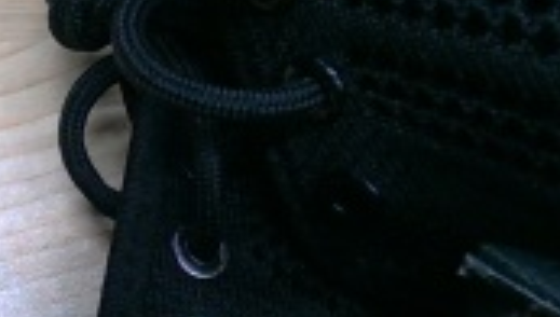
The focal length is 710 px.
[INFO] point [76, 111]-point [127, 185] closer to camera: point [127, 185]
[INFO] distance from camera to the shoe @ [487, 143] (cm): 9.5
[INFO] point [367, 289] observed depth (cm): 10.6
